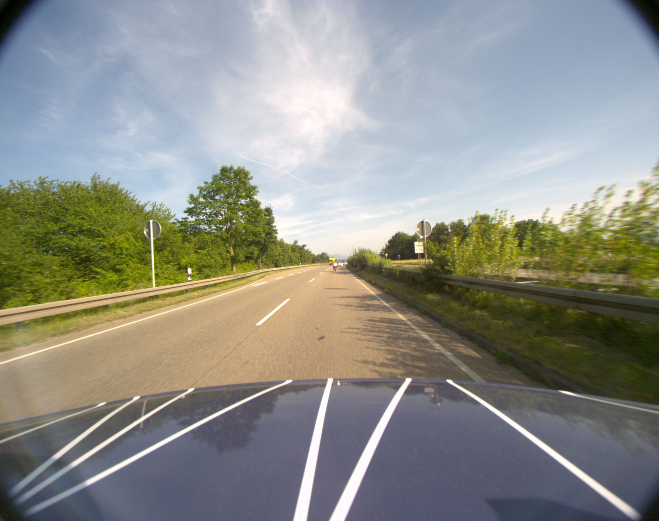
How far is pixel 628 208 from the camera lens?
3.27 meters

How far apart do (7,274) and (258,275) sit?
68.2 ft

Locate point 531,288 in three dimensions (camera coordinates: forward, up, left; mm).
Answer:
(5160, -574, -4467)

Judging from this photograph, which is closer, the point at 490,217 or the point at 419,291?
the point at 419,291

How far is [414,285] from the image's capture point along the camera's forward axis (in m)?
10.5

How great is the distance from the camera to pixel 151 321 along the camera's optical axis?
719 centimetres

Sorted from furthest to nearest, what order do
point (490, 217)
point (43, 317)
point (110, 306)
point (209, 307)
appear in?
1. point (490, 217)
2. point (209, 307)
3. point (110, 306)
4. point (43, 317)

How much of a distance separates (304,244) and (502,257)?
7221 cm

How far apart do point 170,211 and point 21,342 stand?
105 feet

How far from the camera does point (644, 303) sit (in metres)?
3.14

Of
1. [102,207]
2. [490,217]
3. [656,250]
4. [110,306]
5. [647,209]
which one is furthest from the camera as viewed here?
[490,217]

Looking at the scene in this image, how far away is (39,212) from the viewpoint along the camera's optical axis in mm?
20623

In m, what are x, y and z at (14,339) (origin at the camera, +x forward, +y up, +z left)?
(4.98, -1.65, 6.82)

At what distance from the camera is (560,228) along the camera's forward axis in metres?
3.96

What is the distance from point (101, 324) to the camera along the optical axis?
653cm

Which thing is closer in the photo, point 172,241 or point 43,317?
point 43,317

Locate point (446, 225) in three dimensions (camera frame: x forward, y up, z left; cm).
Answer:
(7622, 1248, -3819)

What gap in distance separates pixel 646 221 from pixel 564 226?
34.7 inches

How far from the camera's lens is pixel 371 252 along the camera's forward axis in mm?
28236

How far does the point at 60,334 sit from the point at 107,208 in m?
25.1

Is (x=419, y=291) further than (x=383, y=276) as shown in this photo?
No

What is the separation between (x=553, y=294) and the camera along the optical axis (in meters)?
3.98

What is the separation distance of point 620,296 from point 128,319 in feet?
36.6
